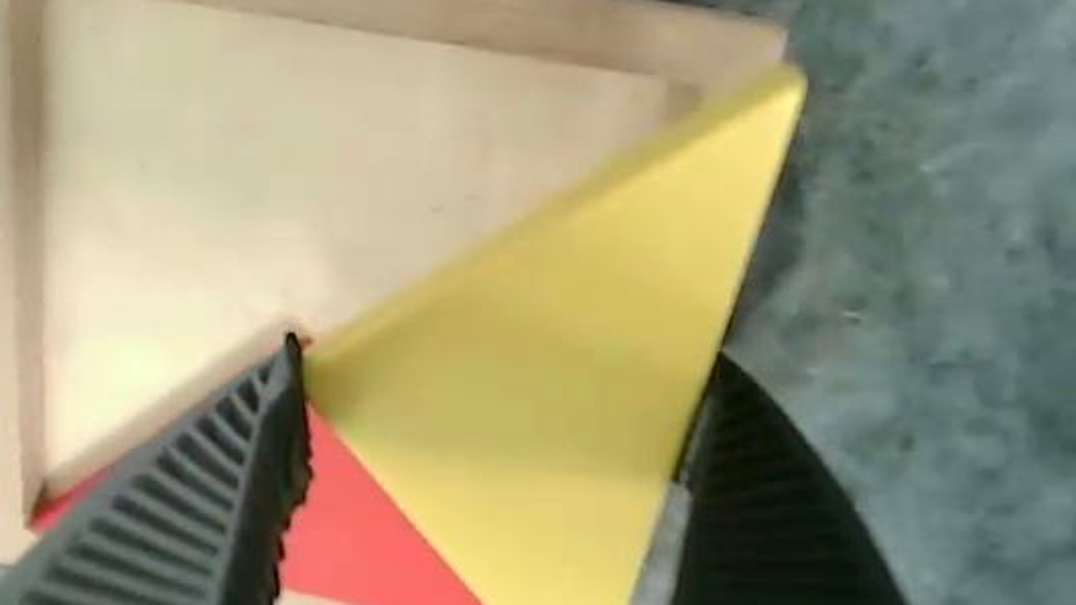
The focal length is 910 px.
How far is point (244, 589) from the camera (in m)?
0.09
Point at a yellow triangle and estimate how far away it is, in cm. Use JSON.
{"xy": [516, 398], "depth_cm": 12.1}
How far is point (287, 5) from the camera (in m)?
0.14
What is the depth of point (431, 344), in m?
0.12
